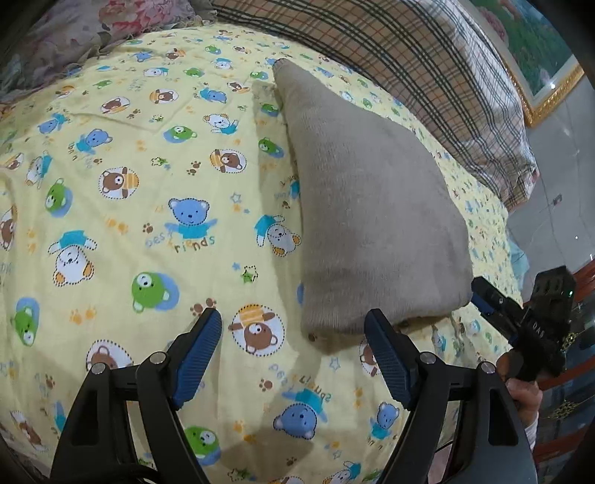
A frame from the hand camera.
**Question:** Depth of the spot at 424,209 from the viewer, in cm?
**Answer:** About 18.3 cm from the camera.

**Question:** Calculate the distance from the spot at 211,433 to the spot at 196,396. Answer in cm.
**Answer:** That's roughly 2.3 cm.

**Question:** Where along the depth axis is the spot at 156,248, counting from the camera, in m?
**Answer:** Depth: 0.116 m.

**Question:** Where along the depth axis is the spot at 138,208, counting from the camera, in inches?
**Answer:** Its depth is about 4.7 in.

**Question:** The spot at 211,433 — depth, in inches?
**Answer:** Its depth is about 3.4 in.

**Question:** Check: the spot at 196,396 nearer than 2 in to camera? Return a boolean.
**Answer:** False

